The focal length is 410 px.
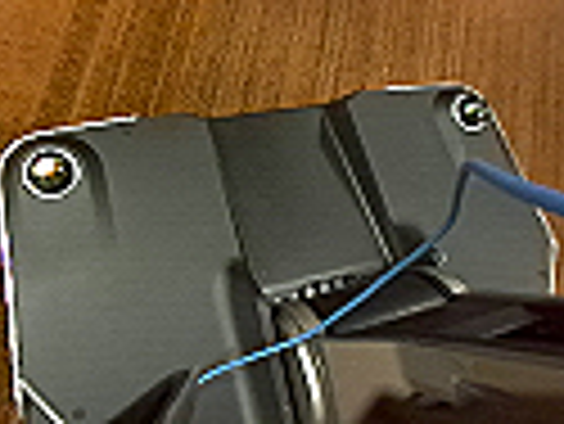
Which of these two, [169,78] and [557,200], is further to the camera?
[169,78]

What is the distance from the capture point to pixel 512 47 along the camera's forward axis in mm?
1073

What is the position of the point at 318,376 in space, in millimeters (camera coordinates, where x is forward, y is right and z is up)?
(329, 28, -132)

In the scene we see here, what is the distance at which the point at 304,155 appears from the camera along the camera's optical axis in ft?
1.730

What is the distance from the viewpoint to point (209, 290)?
1.356ft

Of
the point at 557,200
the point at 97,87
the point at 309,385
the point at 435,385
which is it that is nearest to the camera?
the point at 557,200

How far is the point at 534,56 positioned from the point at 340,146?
2.753ft

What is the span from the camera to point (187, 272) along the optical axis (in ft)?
1.361

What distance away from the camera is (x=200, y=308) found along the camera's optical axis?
40.6 centimetres

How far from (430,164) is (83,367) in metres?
0.473

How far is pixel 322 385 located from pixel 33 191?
0.331 m

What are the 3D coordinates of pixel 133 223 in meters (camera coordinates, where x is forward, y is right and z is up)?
(0.416, -0.155, -0.012)

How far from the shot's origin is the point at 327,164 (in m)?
0.535

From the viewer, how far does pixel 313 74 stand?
0.870 m

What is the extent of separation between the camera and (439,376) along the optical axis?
0.228 meters

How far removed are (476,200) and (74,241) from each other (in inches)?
19.48

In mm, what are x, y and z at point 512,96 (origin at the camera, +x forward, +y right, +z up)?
(1047, 561, 283)

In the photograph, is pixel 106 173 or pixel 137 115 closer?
pixel 106 173

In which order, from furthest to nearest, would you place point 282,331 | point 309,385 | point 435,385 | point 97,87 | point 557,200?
point 97,87
point 282,331
point 309,385
point 435,385
point 557,200

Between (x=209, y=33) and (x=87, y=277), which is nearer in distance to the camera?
(x=87, y=277)

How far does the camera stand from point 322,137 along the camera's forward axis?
0.542 meters

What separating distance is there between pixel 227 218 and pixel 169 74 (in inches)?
17.43

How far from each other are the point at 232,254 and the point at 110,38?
545mm
